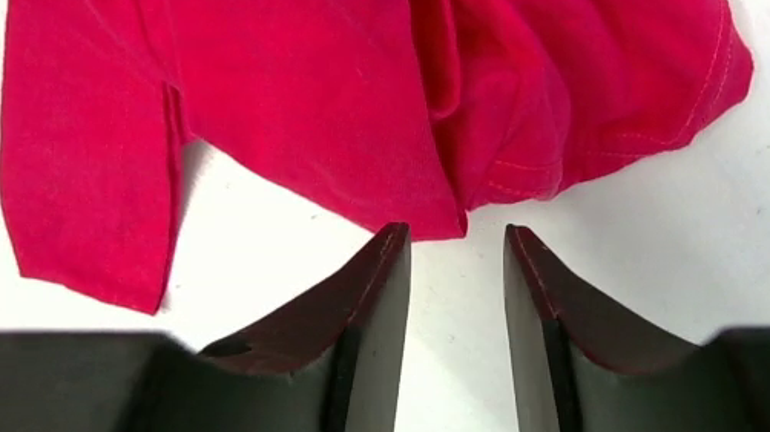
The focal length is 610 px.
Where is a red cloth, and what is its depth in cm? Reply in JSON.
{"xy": [192, 9], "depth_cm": 15.6}
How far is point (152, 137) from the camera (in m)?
0.226
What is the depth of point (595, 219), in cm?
23.2
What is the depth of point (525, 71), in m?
0.170
